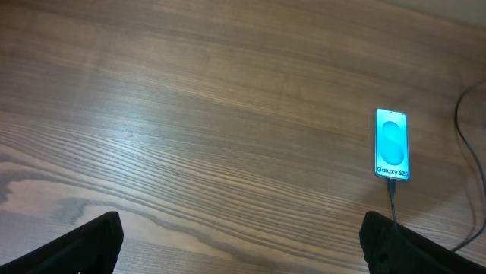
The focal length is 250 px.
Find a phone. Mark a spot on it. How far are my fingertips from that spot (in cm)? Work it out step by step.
Where the fingertips would meet: pixel (241, 224), depth: about 9.5 cm
Phone: pixel (392, 164), depth: about 48.9 cm
Ahead = object depth - fingertip depth = 48.9 - 9.5 = 39.4 cm
Right of the fingertips: about 29.7 cm
Down from the fingertips: about 1.9 cm
Straight-line distance = sqrt(ahead^2 + right^2 + down^2) = sqrt(39.4^2 + 29.7^2 + 1.9^2) = 49.4 cm
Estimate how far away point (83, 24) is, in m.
0.50
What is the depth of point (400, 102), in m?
0.53
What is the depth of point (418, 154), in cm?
50.3
